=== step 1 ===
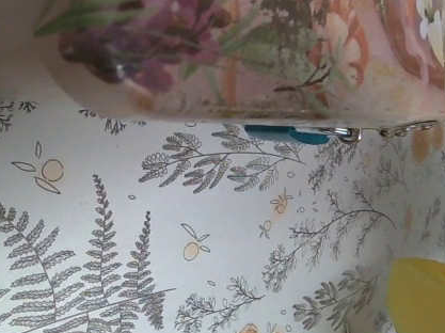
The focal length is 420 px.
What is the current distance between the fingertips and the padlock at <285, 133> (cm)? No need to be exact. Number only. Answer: 8
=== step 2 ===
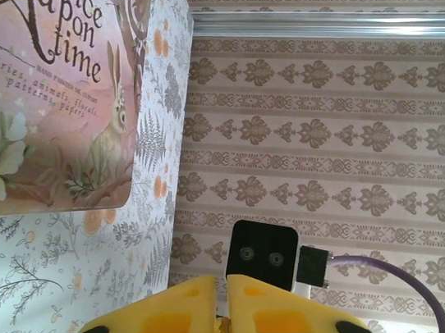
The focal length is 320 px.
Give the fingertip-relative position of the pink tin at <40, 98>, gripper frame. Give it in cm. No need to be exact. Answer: left by 7, then up by 4, then forward by 6
